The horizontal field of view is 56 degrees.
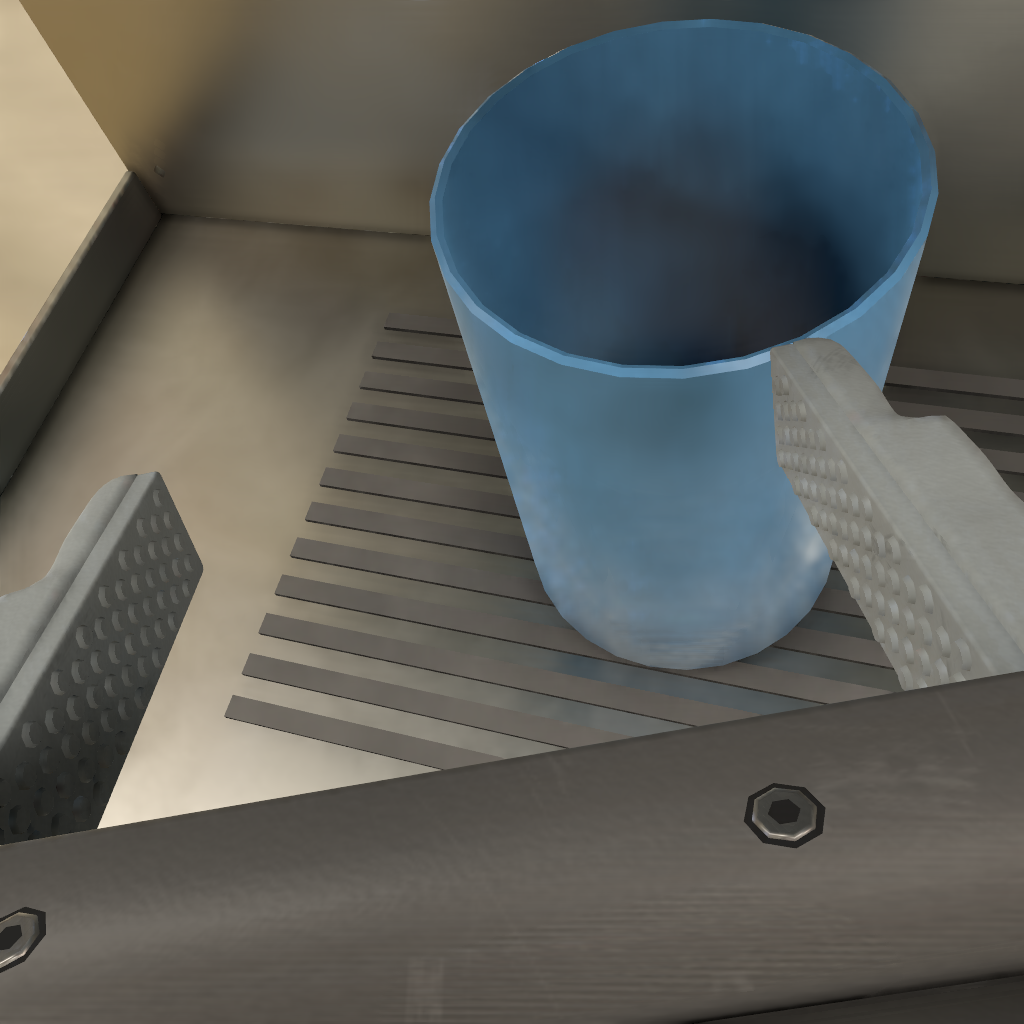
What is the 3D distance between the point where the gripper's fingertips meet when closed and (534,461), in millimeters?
88

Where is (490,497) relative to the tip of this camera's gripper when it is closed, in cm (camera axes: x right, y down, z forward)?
(-0.2, 0.2, 22.3)

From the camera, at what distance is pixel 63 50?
1.347ft

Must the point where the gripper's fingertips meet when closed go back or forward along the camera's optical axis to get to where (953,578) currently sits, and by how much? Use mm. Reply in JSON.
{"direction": "back", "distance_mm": 60}

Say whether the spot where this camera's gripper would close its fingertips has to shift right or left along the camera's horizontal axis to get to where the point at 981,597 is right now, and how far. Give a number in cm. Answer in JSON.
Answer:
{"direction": "right", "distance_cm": 5.1}

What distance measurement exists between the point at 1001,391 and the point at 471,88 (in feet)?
0.769

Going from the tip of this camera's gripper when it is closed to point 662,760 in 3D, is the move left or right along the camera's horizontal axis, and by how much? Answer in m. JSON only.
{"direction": "right", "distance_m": 0.017}

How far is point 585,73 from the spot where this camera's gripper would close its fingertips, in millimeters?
140

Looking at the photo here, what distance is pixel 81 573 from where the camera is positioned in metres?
0.128

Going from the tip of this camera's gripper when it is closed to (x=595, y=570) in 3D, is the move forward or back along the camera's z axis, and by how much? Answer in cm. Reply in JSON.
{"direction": "forward", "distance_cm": 12.2}

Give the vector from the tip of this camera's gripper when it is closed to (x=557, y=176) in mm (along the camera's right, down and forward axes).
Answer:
(19, -85, 112)

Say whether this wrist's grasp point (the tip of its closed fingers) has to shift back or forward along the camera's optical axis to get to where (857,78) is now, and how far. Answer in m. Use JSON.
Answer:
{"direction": "forward", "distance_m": 0.066}

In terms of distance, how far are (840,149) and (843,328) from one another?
79mm

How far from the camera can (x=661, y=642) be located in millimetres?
307

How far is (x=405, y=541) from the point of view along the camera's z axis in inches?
14.74

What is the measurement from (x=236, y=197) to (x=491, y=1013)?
47.1 centimetres

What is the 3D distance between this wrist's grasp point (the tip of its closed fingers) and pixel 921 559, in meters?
0.075

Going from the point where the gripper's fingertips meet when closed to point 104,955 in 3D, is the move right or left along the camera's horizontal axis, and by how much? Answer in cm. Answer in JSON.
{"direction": "left", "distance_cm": 1.9}

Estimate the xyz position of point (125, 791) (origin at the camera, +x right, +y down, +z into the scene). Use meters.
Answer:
(-0.139, 0.101, 0.343)

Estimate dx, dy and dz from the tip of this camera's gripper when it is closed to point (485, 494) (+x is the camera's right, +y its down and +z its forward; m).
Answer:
(-0.004, 0.001, 0.224)
